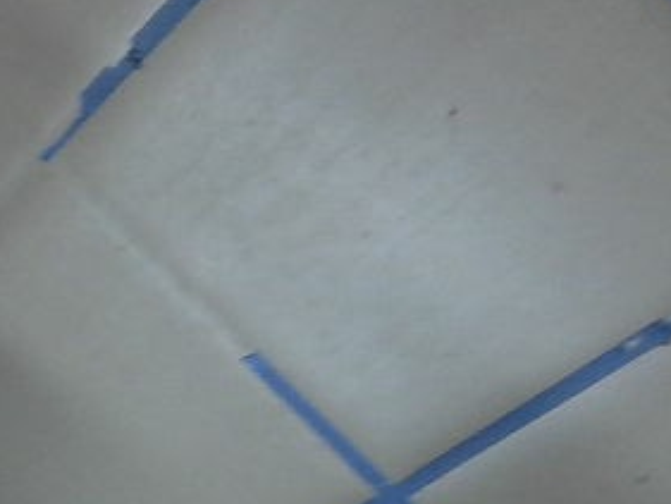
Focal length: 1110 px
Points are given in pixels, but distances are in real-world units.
- Determine the distance from the point at x=249, y=249 to the point at x=44, y=99. Reply in plain English.
- Looks like 0.116 m.
- How far off is the point at x=361, y=354 from whoever took this picture? Reply in plain English.
- Approximately 0.525 m.
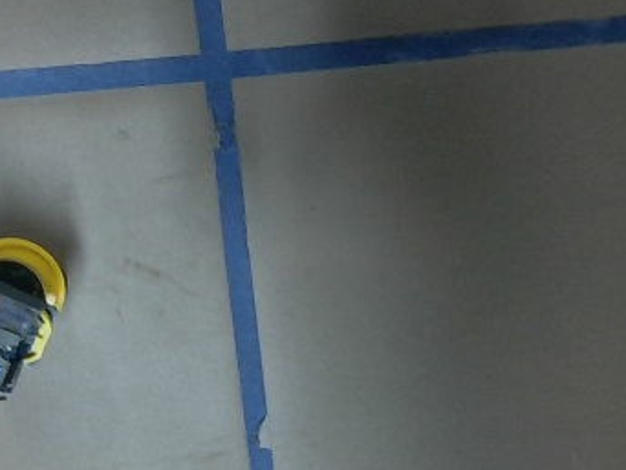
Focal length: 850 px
- Determine the distance from the point at x=399, y=57 to the point at x=180, y=339. Reply in plain English.
- Looks like 0.141 m.
- How far off is the point at x=370, y=214 from whoever took this picture? Reply in plain English.
- Approximately 0.338 m.
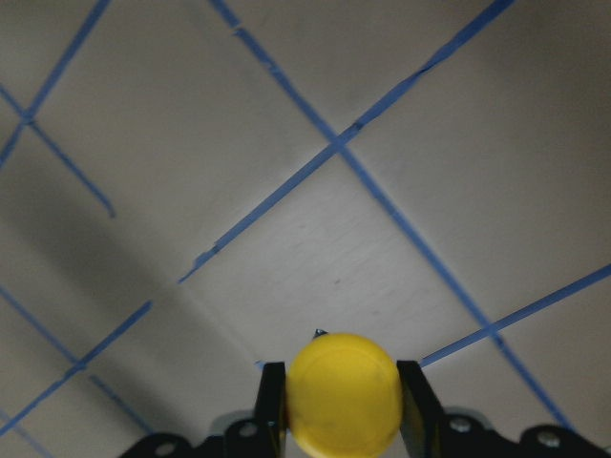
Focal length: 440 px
- Determine the distance from the point at x=91, y=89 to the point at x=485, y=42. Reply in plain English.
- Looks like 0.367 m.
- How far off is the point at x=435, y=365 from whoever took this picture? Reply in plain English.
- Approximately 0.480 m.
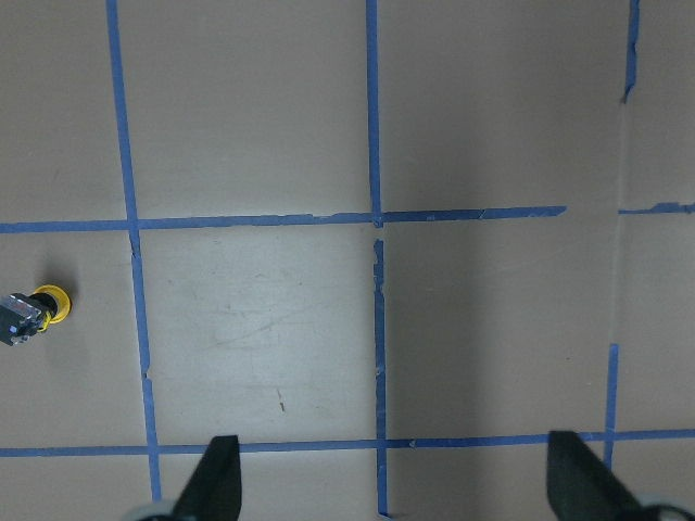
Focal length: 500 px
- Determine the distance from the point at x=446, y=299 to the point at x=79, y=414. Reply in plain English.
- Looks like 0.400 m.
- How far off is the point at x=97, y=246 from whoever took this picture? Reply in plain English.
- Approximately 0.498 m.
